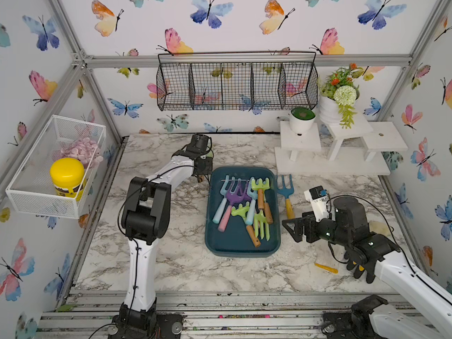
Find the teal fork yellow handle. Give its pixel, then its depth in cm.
(289, 208), 98.4 cm
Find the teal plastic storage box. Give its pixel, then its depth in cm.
(250, 227), 92.3 cm
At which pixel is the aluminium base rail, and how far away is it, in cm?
(277, 319), 78.0 cm
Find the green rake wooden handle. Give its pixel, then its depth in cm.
(259, 184), 104.5 cm
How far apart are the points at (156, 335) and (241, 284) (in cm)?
27.5
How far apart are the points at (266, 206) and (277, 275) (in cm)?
23.8
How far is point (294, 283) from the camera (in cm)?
83.9
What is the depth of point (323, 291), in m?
0.822
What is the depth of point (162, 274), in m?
0.856
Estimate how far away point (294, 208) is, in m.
1.003
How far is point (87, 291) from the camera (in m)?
0.825
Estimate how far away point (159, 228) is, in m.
0.578
